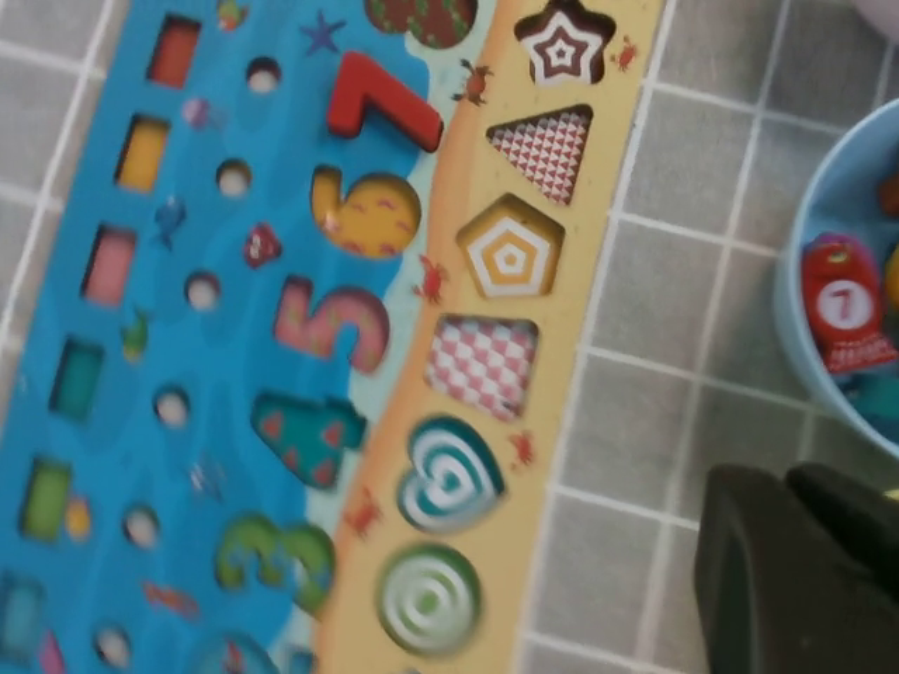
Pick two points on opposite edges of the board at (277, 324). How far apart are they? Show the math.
Real span ≈ 18.9 cm
Edge pixels: (46, 272), (566, 389)
Span in the image = √((566 - 46)² + (389 - 272)²) = 533 px
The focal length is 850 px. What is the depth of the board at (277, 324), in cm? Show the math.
Depth = focal length × real span / span in the image = 850 × 18.9 / 533 = 30.1 cm
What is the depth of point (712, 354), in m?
0.296
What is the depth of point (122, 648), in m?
0.293
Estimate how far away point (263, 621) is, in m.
0.293
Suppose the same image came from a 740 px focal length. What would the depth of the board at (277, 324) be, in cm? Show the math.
Depth = focal length × real span / span in the image = 740 × 18.9 / 533 = 26.2 cm
